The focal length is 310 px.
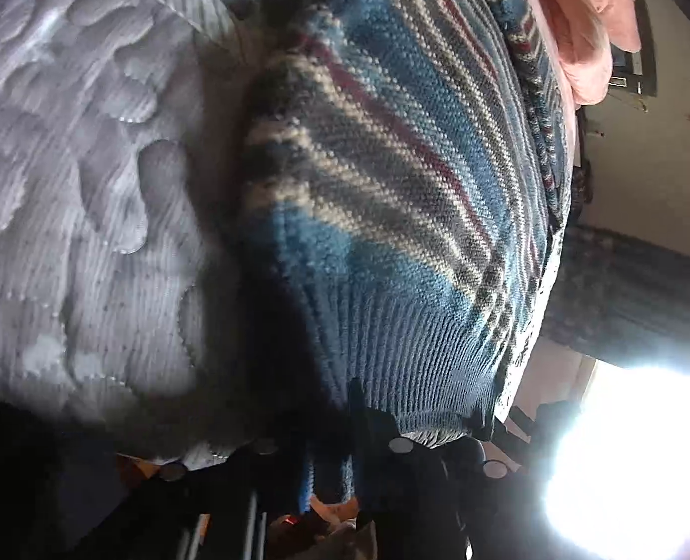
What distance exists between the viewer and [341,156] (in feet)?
0.388

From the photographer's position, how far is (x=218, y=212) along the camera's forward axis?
0.093 meters

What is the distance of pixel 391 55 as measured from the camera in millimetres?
116

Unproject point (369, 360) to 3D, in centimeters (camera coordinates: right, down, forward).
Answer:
(1.3, 4.0, 14.9)

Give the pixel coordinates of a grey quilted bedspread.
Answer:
(58, 194)

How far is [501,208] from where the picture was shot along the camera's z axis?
0.773ft

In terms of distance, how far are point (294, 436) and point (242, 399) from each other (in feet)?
0.126

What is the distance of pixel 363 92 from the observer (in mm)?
115

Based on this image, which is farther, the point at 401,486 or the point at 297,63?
the point at 297,63

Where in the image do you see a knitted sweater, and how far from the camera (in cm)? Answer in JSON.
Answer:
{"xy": [382, 179], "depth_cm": 13.5}

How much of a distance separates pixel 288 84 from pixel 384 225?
3.01 inches

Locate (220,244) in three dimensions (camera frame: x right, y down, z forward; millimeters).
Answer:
(-42, -12, 96)

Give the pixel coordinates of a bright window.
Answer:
(631, 468)

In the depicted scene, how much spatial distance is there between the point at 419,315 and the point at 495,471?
0.384 ft

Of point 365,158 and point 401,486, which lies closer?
point 401,486

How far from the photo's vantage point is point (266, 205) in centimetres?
9.5

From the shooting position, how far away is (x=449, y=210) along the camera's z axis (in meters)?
0.176

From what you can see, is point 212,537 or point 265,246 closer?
point 212,537

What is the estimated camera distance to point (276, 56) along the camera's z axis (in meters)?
0.086

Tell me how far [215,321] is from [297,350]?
1.22 inches
